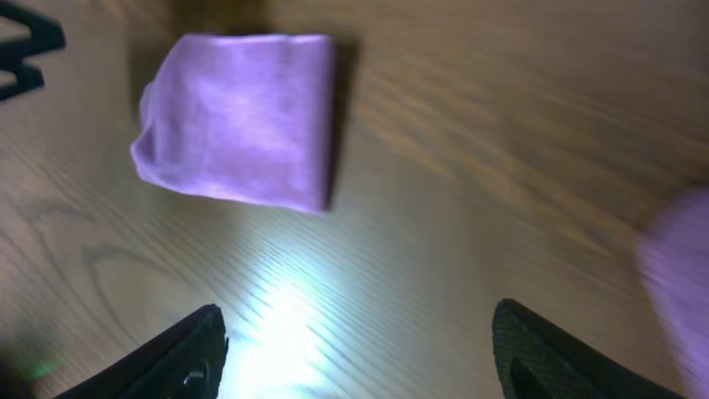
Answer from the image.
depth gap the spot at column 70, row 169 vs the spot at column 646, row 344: 129 mm
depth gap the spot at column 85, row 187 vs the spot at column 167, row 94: 73 mm
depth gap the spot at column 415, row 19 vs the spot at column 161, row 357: 201 mm
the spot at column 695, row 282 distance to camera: 185 mm
